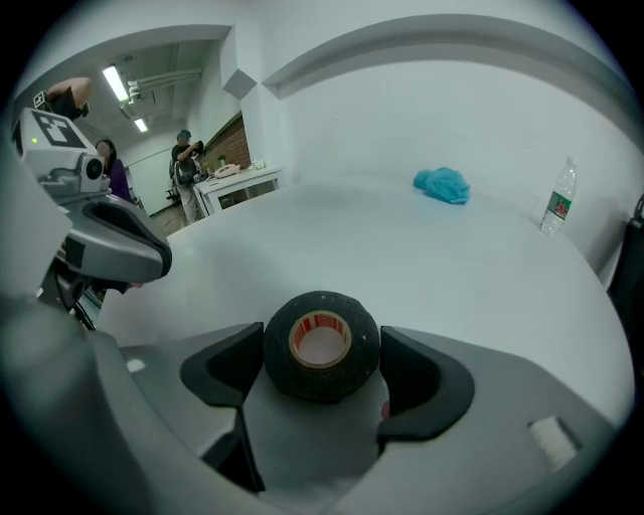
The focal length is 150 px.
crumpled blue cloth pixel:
[442, 186]
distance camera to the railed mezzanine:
Not in this picture.
